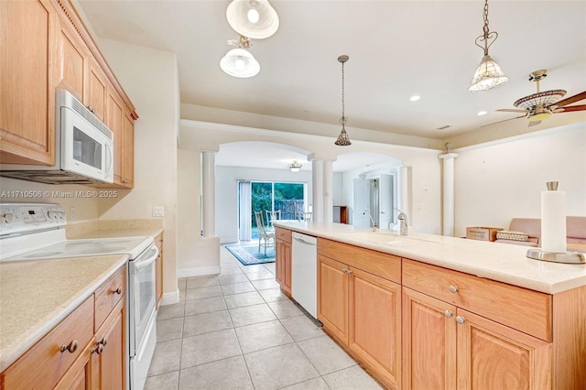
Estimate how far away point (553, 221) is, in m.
1.05
